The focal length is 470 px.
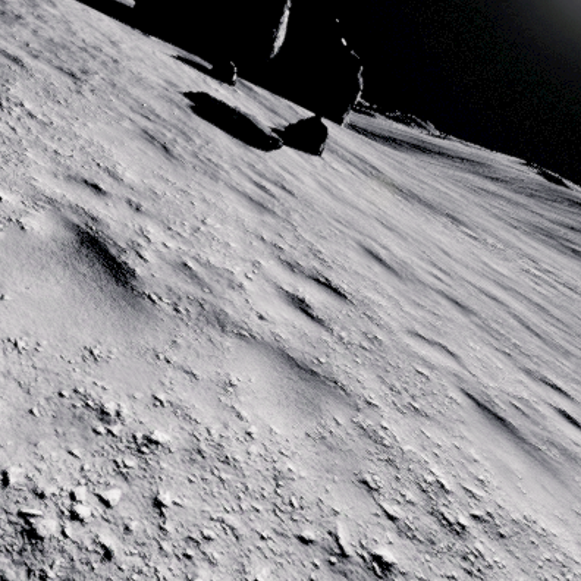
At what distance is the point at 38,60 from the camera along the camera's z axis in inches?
297

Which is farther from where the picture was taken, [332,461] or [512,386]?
[512,386]

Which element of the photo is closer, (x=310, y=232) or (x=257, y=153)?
(x=310, y=232)

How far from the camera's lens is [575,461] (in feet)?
16.7

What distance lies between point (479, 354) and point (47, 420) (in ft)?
19.3

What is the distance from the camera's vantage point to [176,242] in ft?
14.7

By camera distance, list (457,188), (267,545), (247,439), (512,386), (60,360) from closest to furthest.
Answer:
1. (267,545)
2. (60,360)
3. (247,439)
4. (512,386)
5. (457,188)

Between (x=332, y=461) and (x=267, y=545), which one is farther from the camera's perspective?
(x=332, y=461)

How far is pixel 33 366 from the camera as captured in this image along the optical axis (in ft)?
7.77

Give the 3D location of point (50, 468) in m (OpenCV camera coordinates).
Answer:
(-0.98, 0.73, 1.98)

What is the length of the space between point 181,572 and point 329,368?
7.31ft

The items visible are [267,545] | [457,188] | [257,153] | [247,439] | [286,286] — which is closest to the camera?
[267,545]

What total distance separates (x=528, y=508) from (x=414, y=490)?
50.8 inches

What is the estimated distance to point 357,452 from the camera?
317 cm

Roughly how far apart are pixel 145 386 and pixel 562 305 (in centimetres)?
1684

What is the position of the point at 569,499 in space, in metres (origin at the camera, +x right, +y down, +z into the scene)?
(2.53, 1.88, 4.26)

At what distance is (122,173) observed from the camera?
526 cm

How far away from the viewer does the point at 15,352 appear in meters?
2.38

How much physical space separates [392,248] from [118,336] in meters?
7.91

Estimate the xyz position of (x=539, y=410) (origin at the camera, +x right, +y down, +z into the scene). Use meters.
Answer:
(3.14, 1.49, 5.90)

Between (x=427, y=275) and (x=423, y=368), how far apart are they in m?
4.77

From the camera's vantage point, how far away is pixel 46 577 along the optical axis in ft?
5.42

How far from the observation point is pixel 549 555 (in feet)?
10.9
